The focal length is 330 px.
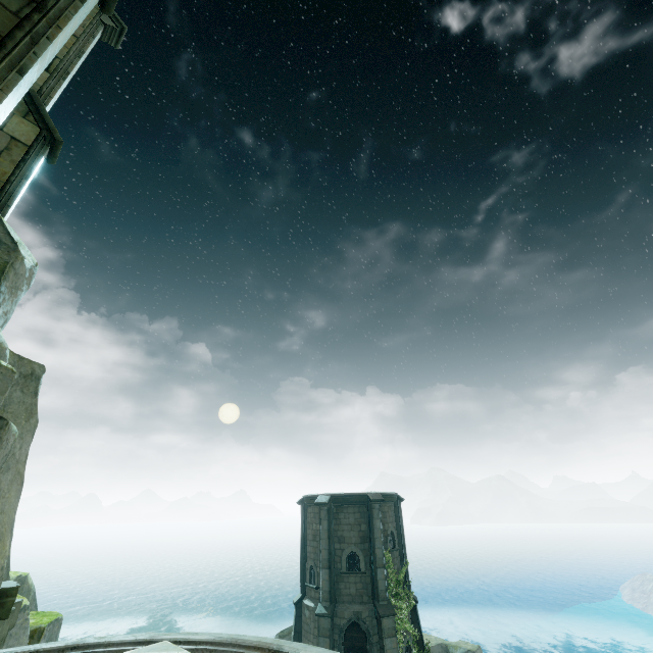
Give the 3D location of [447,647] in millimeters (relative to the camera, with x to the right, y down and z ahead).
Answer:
(8668, 23004, 23406)

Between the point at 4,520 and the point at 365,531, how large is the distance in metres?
18.7

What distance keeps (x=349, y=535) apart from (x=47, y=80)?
24099 millimetres

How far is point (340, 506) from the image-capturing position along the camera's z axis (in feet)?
68.8

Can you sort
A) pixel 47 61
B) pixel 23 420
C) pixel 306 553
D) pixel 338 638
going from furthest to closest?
pixel 306 553, pixel 338 638, pixel 23 420, pixel 47 61

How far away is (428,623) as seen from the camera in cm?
5956

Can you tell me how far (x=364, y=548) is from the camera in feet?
65.1

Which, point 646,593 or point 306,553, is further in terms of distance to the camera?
point 646,593

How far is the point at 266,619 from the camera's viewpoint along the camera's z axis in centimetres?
7644

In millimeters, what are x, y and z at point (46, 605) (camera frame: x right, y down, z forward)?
(-68464, 68215, 79812)

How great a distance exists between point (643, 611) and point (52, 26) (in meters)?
78.7

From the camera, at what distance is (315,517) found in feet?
70.8

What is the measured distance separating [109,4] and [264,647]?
996cm

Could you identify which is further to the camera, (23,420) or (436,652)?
(436,652)

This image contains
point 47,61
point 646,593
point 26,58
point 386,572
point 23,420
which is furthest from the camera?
point 646,593

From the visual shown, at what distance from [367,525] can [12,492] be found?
18690 millimetres

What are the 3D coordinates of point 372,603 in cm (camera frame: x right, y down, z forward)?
(263, 1571, 1852)

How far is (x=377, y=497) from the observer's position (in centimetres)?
2080

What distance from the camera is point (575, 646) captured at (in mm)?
46094

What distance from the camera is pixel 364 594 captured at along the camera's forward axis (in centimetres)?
1870

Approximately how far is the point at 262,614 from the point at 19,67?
10570cm

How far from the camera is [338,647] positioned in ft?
57.5

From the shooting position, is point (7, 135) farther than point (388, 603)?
No
